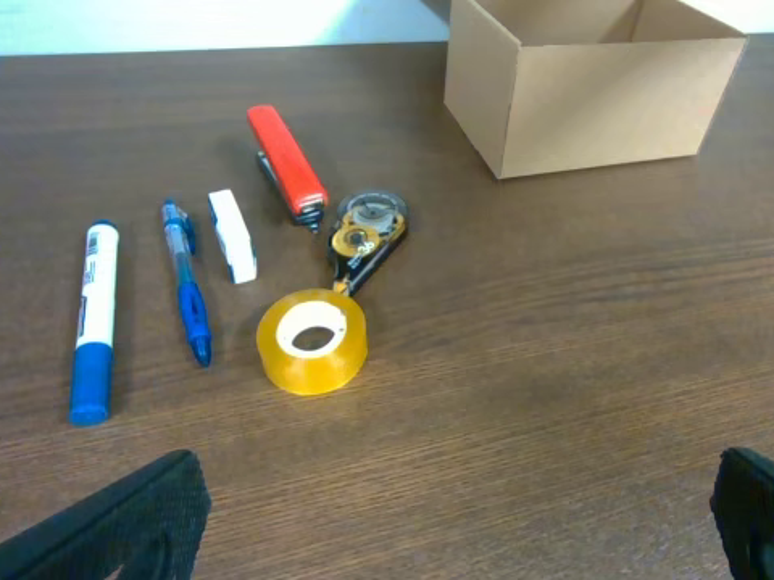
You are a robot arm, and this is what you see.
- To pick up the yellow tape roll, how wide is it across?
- 5 cm.
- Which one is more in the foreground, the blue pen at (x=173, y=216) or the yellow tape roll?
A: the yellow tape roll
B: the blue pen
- A: the yellow tape roll
